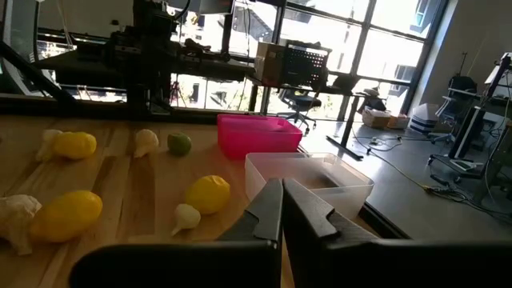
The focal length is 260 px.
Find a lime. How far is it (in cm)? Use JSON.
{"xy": [178, 140], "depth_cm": 53.4}
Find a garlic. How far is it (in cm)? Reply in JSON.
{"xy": [187, 215], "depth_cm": 32.9}
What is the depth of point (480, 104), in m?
3.31
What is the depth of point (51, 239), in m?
0.27
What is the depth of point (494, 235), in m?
2.03
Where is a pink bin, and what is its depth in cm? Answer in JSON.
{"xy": [250, 134], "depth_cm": 55.0}
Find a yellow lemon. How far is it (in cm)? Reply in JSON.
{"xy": [74, 143], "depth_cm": 43.8}
